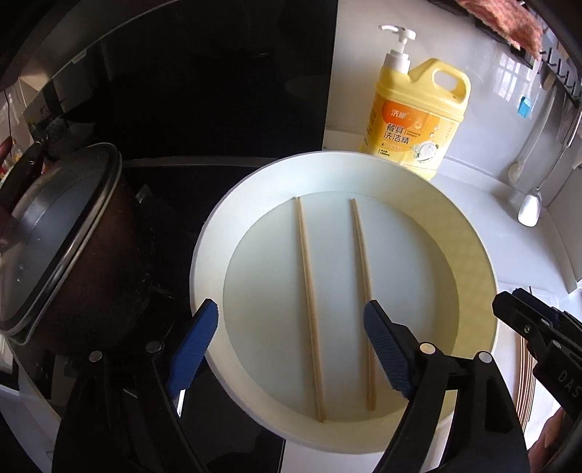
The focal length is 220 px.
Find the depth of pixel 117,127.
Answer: About 0.293 metres.
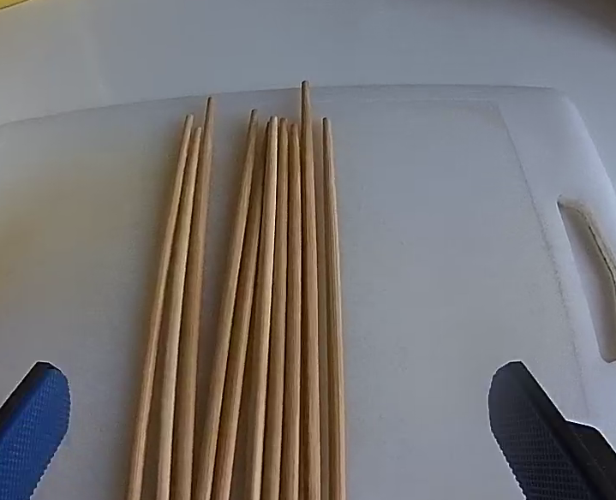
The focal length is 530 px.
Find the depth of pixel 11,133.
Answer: About 0.304 metres.
